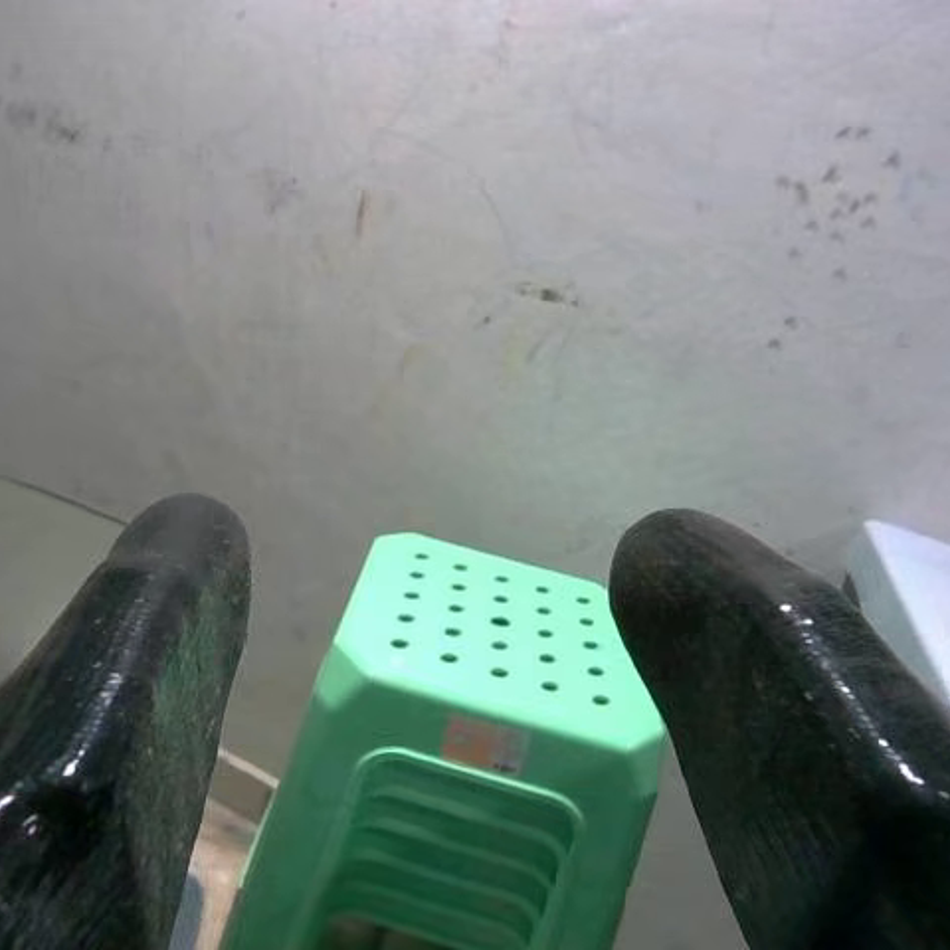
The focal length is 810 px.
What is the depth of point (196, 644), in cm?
7.5
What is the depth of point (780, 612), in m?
0.07
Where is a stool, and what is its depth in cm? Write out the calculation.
Location: (499, 774)
Edge pixels: (298, 734), (645, 832)
Apparent span = √((645 − 298)² + (832 − 734)²) = 361 px
Physical span ≈ 26.8 cm
Depth = focal length × physical span / apparent span = 810 × 26.8 / 361 = 60.1 cm
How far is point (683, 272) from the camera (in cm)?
78.9
